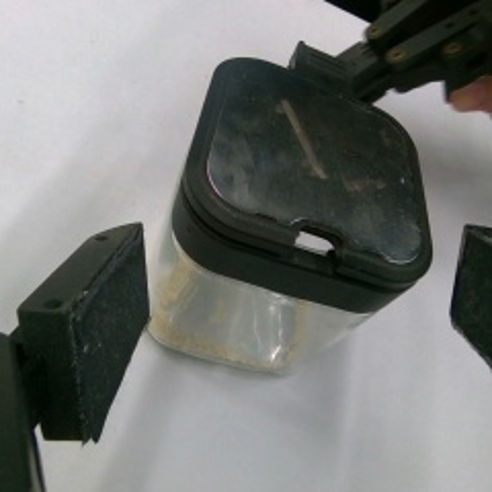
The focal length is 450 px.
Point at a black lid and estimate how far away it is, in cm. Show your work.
Location: (302, 165)
Edges: (189, 151), (426, 224)
Apparent size = √((426 − 189)² + (224 − 151)²) = 248 px
Physical size ≈ 7.5 cm
Distance = focal length × physical size / apparent size = 450 × 7.5 / 248 = 13.6 cm
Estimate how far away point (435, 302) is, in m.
0.24
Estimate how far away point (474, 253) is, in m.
0.10
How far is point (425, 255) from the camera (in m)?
0.13
